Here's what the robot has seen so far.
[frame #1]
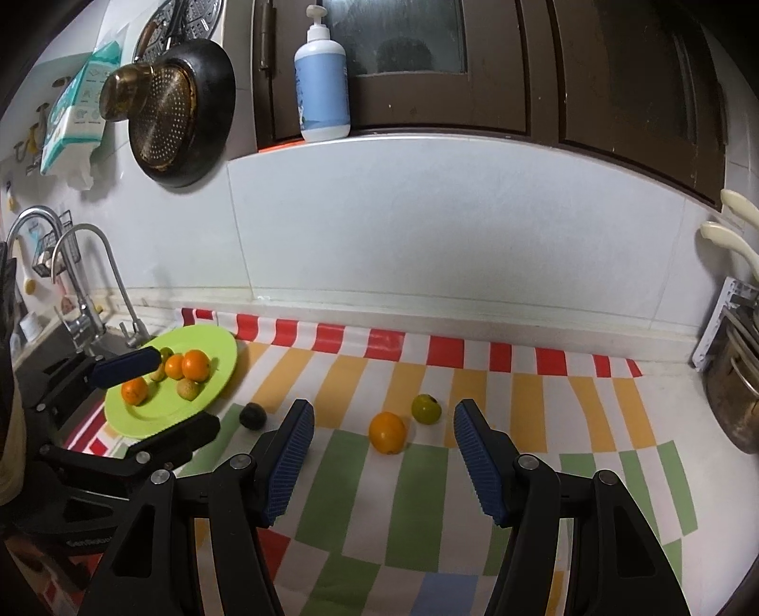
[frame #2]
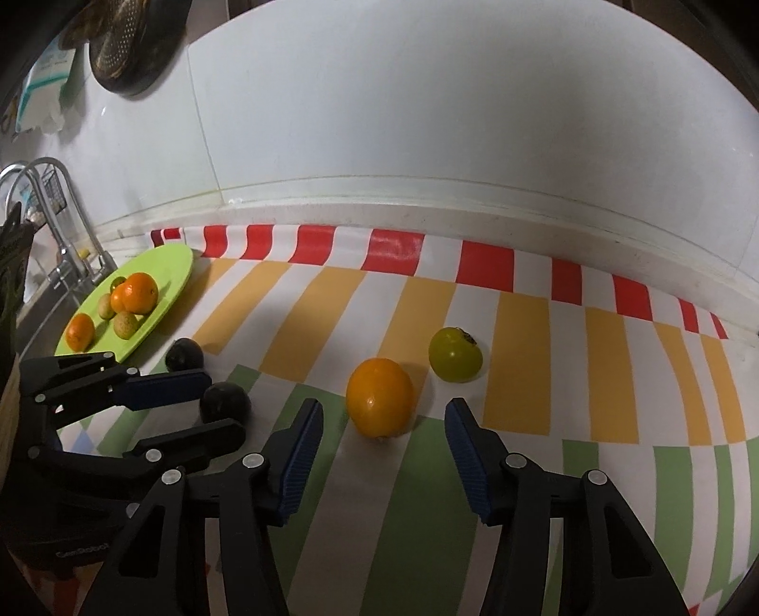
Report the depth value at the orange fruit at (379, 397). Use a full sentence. The orange fruit at (379, 397) lies at roughly 12.2 centimetres from the camera.
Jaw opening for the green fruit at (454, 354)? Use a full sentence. To grasp the green fruit at (454, 354), the gripper must open about 2.8 centimetres.
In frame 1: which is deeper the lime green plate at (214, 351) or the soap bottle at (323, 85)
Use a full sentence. Looking at the lime green plate at (214, 351) and the soap bottle at (323, 85), the one further back is the lime green plate.
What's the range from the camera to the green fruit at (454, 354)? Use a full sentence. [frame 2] The green fruit at (454, 354) appears at a camera distance of 14.0 centimetres.
